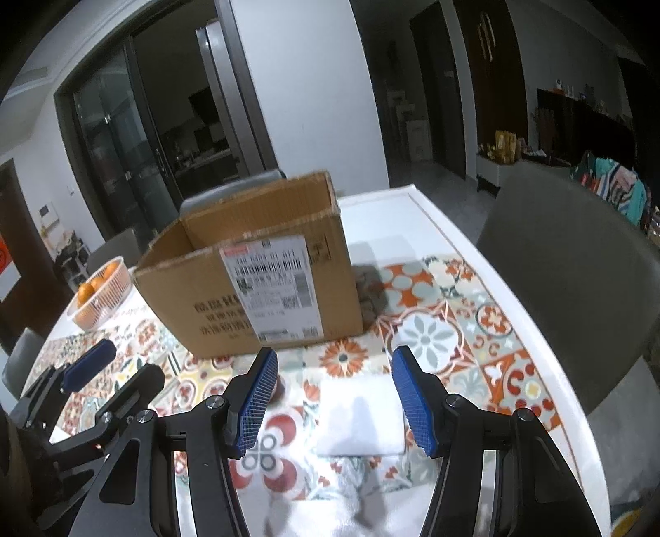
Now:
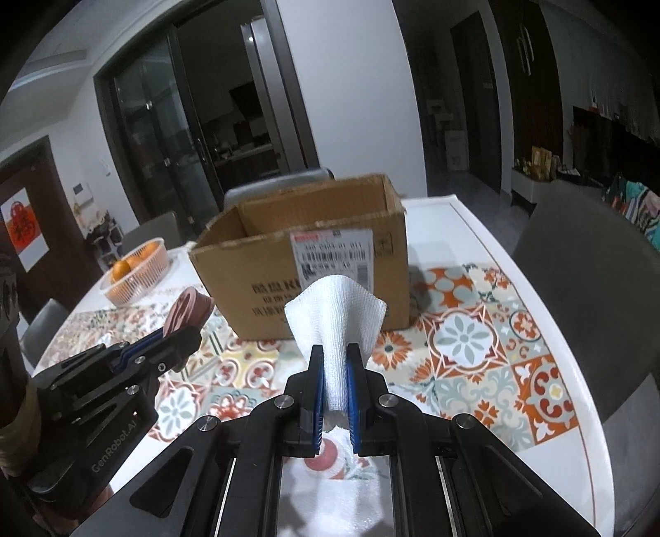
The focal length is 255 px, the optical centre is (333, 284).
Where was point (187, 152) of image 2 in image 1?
[149, 163]
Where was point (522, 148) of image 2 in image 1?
[486, 133]
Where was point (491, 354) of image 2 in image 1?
[456, 355]
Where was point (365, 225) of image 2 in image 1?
[295, 232]
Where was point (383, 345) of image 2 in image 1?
[336, 355]
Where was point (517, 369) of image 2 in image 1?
[486, 369]
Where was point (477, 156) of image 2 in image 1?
[440, 145]
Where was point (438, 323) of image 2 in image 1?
[396, 326]
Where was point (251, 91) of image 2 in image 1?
[208, 97]
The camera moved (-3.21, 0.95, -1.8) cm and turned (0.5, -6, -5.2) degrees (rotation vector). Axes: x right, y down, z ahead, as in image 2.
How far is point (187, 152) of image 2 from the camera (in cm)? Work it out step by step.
In image 1: (149, 163)
Lens distortion: too large to triangulate
Estimated depth ≈ 136.0 cm
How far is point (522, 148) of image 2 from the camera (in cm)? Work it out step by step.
In image 1: (486, 133)
Lens distortion: too large to triangulate
Estimated depth ≈ 158.4 cm
